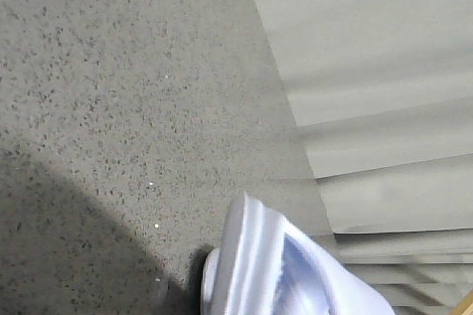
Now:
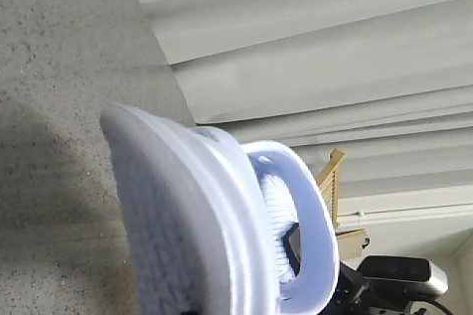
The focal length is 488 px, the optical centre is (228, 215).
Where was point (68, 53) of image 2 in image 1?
[242, 174]
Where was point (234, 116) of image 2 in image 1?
[373, 229]
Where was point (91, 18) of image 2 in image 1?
[261, 143]
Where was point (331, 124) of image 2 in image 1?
out of view
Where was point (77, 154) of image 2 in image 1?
hidden
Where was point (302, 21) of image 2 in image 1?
[457, 145]
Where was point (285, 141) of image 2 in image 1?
[426, 257]
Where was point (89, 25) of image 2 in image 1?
[259, 149]
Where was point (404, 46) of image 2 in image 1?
out of view
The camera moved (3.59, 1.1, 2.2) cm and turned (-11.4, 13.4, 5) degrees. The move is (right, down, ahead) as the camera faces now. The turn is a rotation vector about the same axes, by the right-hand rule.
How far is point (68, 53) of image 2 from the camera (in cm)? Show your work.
In image 1: (242, 174)
Lens distortion: small
Corrected for the turn = (242, 174) rotated by (11.4, -13.4, -5) degrees = (116, 75)
Parallax in x = 116 - 68 = 48 px
Pixels from centre = 116 - 228 = -112 px
Depth = (focal length × move right - pixels from centre × move ahead) / parallax = (488 × 3.59 - (-112) × 2.2) / 48 = (1751.92 - (-246.4)) / 48 = 1998.32 / 48 = 41.6 cm
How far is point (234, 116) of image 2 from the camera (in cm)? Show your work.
In image 1: (373, 229)
Lens distortion: small
Corrected for the turn = (373, 229) rotated by (11.4, -13.4, -5) degrees = (252, 125)
Parallax in x = 252 - 234 = 18 px
Pixels from centre = 252 - 228 = 24 px
Depth = (focal length × move right - pixels from centre × move ahead) / parallax = (488 × 3.59 - 24 × 2.2) / 18 = (1751.92 - 52.8) / 18 = 1699.12 / 18 = 94.4 cm
